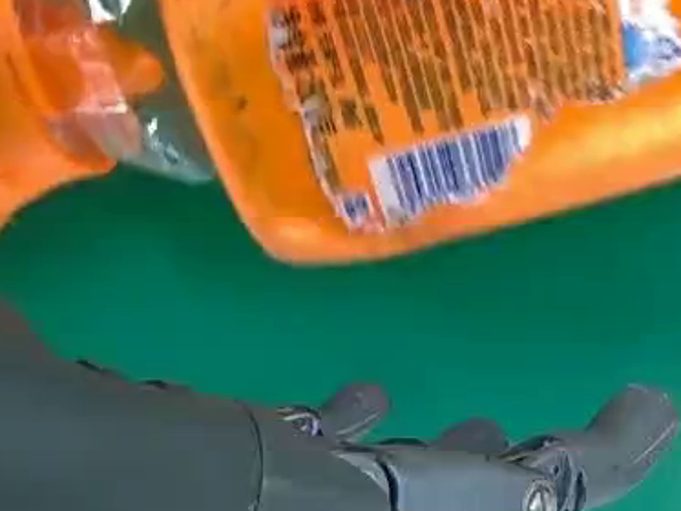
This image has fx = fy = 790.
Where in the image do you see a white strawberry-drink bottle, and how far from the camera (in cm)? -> I can't find the white strawberry-drink bottle in this picture.
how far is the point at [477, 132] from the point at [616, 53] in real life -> Close to 3.2 centimeters.
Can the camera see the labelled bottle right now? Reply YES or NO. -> YES
